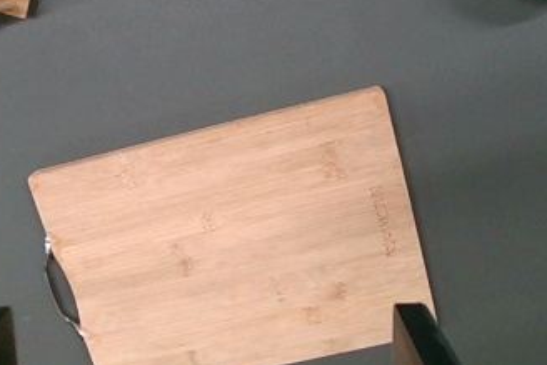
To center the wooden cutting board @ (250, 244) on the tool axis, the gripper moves 1.3 cm to the right and 10.4 cm down.
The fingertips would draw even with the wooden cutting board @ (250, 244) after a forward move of 41.7 cm.
